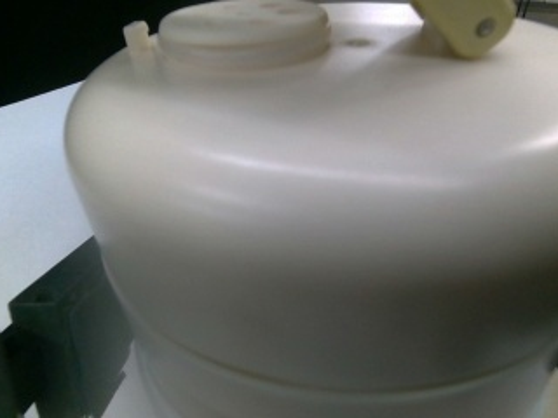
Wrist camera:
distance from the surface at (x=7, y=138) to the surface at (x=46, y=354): 12 inches
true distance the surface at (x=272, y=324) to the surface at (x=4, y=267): 8 inches
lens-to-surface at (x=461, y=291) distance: 2 inches
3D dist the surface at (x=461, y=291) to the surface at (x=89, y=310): 2 inches
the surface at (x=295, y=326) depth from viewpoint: 2 inches
